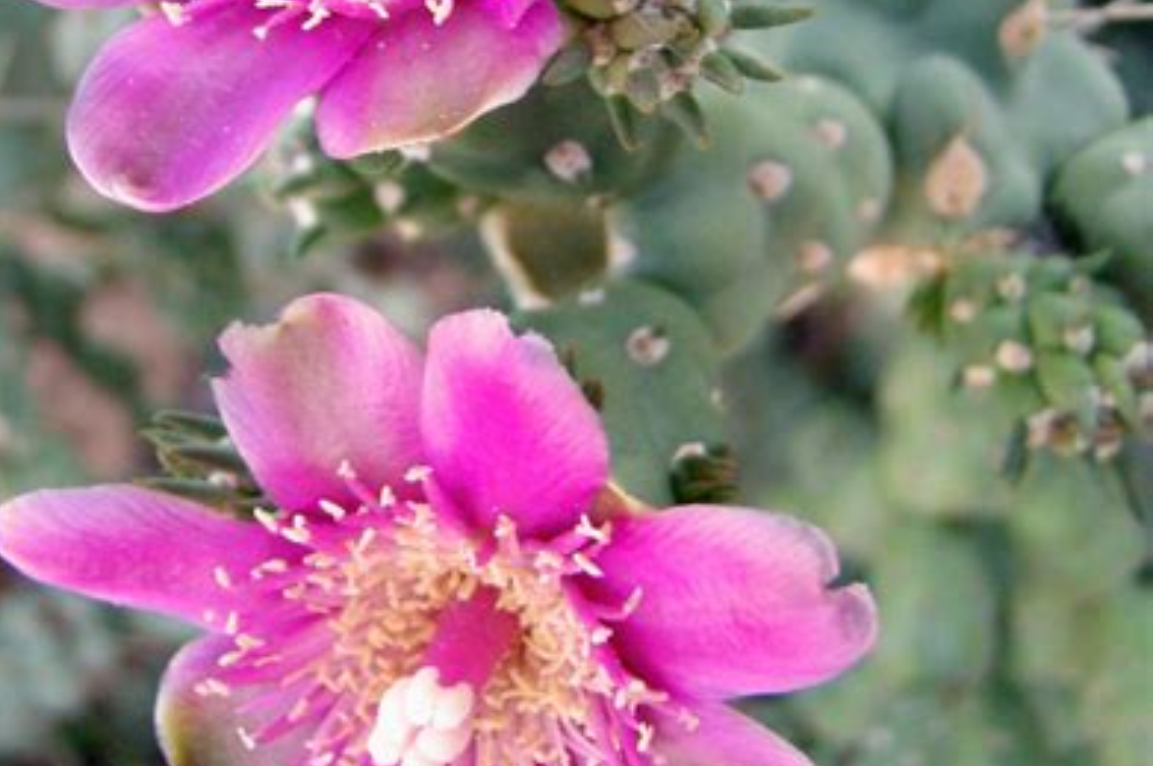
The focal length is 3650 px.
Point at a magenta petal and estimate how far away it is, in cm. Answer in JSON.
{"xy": [196, 101], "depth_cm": 27.6}
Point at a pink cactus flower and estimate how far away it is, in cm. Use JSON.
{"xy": [470, 673], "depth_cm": 27.2}
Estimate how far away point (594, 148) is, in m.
0.302
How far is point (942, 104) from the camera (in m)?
0.350
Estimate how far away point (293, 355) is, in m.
0.270
